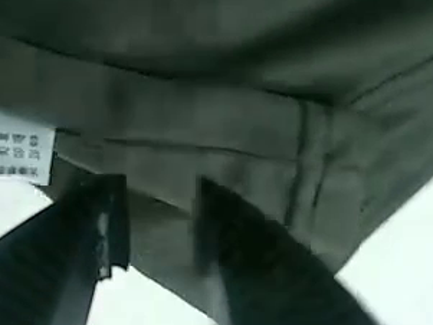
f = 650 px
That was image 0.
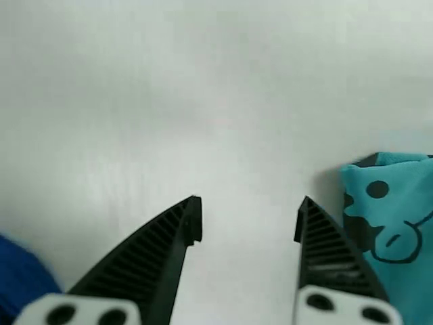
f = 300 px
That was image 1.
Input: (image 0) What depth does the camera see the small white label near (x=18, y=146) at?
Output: The camera is 15.2 cm from the small white label near (x=18, y=146).
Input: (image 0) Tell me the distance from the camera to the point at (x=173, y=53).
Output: Close to 15.2 cm.
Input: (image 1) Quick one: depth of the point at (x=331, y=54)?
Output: Close to 17.2 cm.
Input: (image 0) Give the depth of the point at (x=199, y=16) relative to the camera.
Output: Roughly 15.3 cm.
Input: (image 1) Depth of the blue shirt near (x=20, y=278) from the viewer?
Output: Roughly 18.9 cm.
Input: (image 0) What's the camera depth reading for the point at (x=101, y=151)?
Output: Around 15.3 cm.
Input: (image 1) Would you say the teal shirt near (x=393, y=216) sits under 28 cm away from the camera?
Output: Yep
